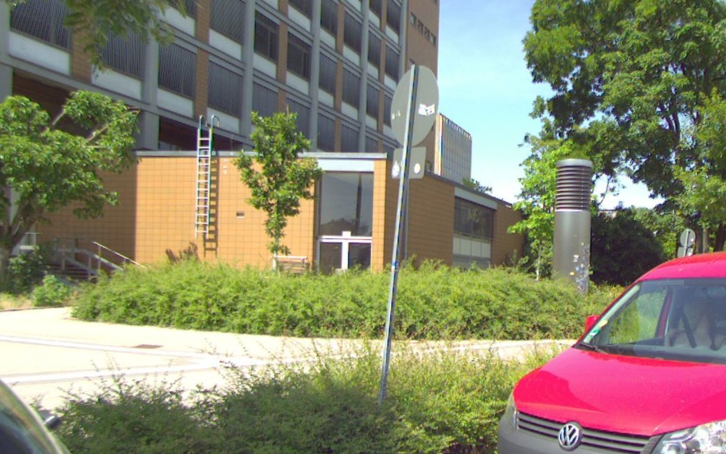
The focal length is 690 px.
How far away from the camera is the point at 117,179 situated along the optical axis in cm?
2586

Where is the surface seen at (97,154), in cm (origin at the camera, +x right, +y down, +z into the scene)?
(-772, -200, 2114)

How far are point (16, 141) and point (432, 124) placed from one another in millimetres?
18136

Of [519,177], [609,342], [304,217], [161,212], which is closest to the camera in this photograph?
[609,342]

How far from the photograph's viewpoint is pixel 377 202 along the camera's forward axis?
2255cm

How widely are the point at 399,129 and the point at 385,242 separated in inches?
673

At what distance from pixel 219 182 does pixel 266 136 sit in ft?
25.0

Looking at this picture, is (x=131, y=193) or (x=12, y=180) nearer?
(x=12, y=180)

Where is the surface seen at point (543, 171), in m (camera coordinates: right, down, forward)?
(5.82, -1.71, 21.72)

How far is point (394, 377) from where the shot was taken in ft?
18.8

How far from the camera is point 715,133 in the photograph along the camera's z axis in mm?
10155

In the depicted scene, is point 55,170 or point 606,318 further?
point 55,170

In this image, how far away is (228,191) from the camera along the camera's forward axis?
24386 millimetres

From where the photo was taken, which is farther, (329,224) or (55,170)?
(329,224)

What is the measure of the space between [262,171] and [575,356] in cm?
1346

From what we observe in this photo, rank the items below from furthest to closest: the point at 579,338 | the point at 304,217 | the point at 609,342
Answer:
the point at 304,217, the point at 579,338, the point at 609,342

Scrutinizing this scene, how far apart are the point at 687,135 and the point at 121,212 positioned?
20541mm

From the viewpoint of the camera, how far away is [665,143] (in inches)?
1259

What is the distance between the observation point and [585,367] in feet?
13.6

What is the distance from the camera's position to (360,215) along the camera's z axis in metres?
27.2

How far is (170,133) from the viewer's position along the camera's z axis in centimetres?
3317

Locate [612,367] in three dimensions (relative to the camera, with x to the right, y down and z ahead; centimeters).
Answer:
(152, 82, 402)

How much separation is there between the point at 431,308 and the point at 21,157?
12944mm
